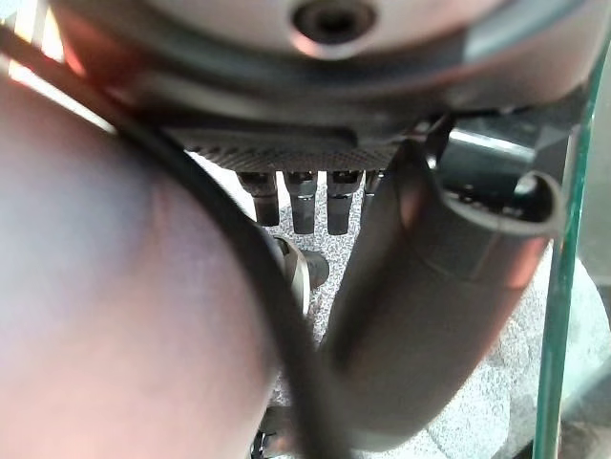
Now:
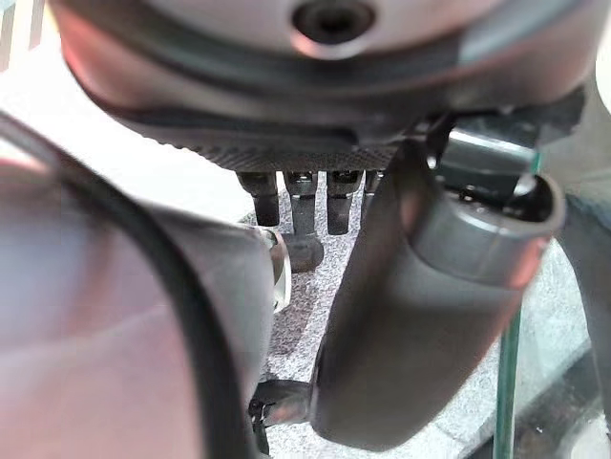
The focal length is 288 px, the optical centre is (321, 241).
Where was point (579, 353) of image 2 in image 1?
[592, 378]
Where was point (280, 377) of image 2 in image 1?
[284, 404]
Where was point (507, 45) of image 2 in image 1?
on the gripper
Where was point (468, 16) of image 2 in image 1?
on the gripper
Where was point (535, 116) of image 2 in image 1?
on the gripper
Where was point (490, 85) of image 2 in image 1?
on the gripper
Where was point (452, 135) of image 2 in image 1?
on the gripper
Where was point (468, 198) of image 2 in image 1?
on the gripper
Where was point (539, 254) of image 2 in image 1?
on the gripper
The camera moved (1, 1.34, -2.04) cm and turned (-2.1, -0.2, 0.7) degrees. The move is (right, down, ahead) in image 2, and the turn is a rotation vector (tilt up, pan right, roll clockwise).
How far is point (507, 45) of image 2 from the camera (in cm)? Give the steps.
Match in image 1: it moves with the camera, so can't triangulate
Depth ≈ 4.3 cm
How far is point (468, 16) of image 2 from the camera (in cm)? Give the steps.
Match in image 1: it moves with the camera, so can't triangulate
Depth ≈ 4.1 cm
